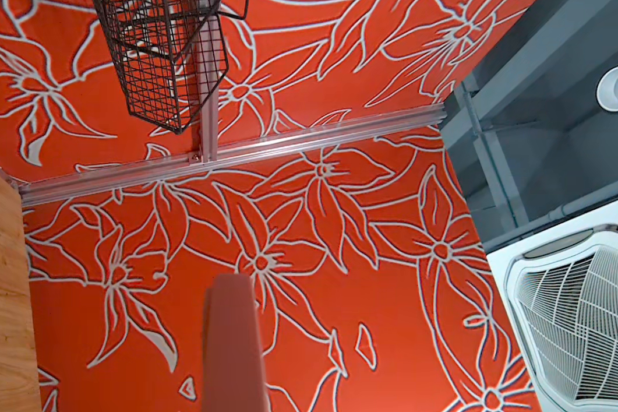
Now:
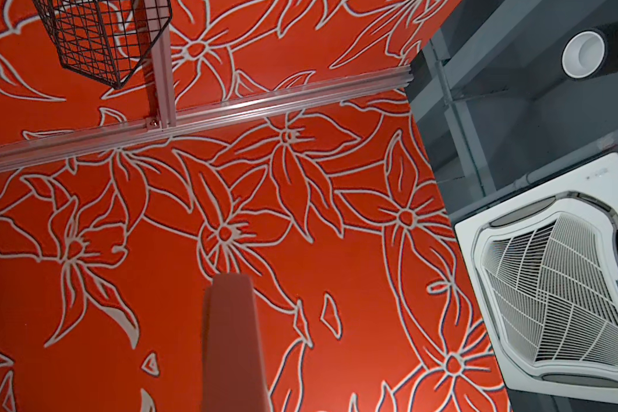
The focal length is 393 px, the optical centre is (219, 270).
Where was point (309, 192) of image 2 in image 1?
[343, 223]
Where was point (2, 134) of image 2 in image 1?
[57, 167]
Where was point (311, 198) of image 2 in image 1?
[345, 230]
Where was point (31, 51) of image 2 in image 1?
[92, 95]
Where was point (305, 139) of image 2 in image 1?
[340, 173]
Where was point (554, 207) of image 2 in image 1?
[592, 239]
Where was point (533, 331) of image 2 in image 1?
[573, 367]
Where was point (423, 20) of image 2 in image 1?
[458, 62]
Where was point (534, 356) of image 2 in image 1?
[575, 394]
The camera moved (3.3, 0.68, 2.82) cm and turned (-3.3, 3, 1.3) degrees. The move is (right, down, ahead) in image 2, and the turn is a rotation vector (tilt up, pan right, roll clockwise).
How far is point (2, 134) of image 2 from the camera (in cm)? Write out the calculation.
In image 1: (57, 167)
Lens distortion: small, but non-square pixels can throw off triangulation
Depth ≈ 73.0 cm
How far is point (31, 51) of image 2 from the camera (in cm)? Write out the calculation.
In image 1: (92, 95)
Lens distortion: small, but non-square pixels can throw off triangulation
Depth ≈ 57.1 cm
